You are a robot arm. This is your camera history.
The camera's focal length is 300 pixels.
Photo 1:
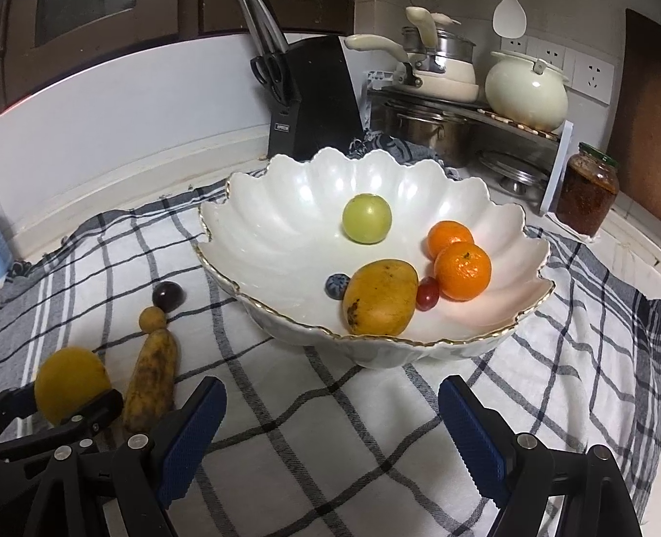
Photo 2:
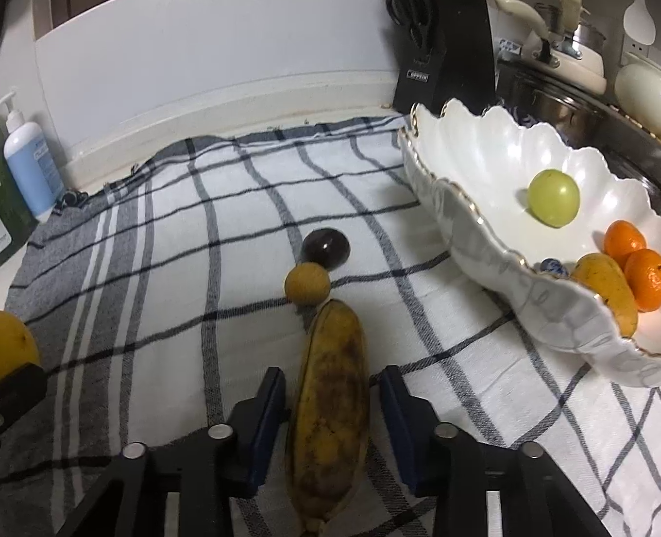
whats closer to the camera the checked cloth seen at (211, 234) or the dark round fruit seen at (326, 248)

The dark round fruit

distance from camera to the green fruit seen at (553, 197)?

18.2 cm

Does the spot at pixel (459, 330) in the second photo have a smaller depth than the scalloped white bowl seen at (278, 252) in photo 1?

Yes

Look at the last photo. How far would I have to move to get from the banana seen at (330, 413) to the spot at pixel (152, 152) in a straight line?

39.9 cm

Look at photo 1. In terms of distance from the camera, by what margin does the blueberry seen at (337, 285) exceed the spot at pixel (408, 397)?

5.1 cm

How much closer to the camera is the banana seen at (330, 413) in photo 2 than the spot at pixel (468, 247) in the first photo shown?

12.4 cm

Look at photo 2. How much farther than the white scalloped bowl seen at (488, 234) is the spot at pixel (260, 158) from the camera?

18.2 cm

